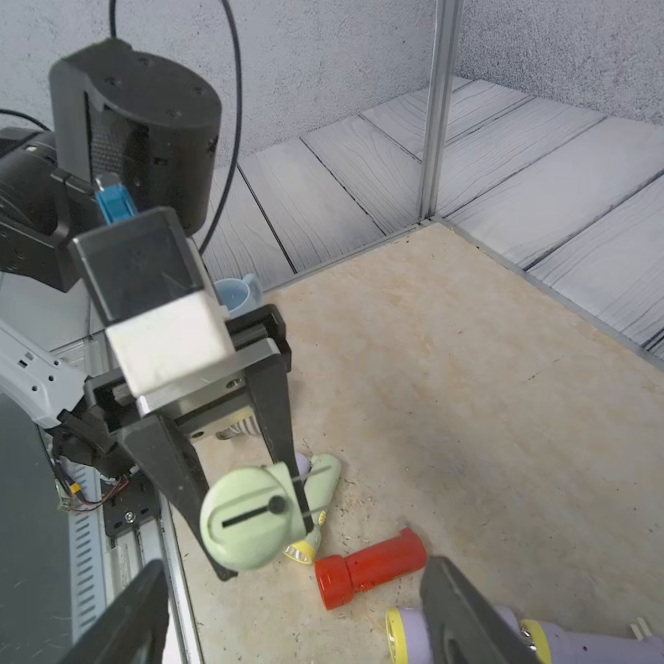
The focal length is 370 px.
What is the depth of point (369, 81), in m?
0.662
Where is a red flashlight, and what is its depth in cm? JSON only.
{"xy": [348, 575], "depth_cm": 39.0}
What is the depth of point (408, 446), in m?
0.502
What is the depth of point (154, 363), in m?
0.109
